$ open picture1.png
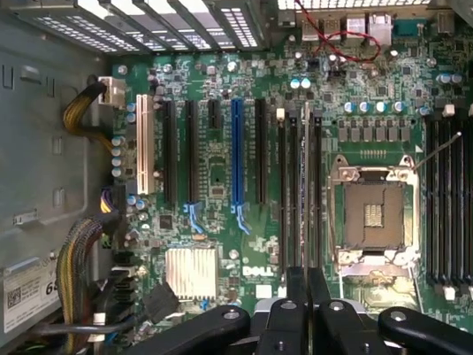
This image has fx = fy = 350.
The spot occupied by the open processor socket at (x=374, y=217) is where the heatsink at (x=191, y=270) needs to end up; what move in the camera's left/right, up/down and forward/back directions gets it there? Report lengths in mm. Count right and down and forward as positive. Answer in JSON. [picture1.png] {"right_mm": 158, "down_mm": -47, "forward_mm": -4}
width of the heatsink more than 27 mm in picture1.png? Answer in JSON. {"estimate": true}
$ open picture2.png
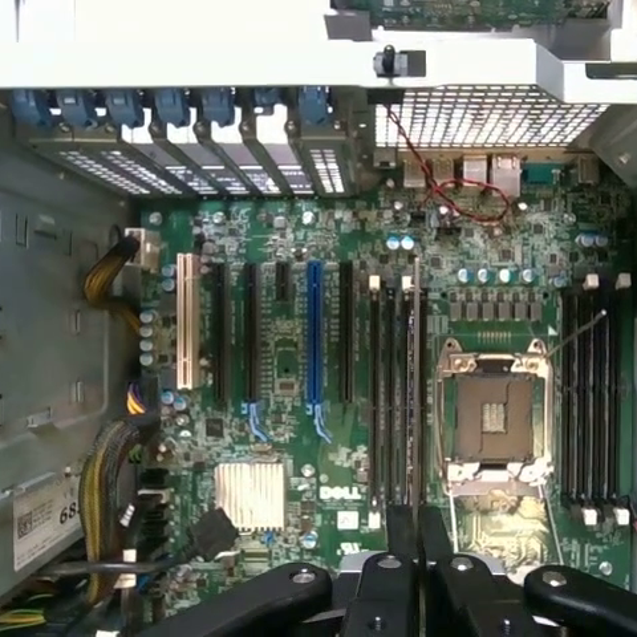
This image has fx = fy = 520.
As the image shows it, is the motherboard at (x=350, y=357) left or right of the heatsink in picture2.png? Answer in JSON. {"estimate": "right"}
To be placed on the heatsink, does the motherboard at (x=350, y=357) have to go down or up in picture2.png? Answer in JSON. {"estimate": "down"}
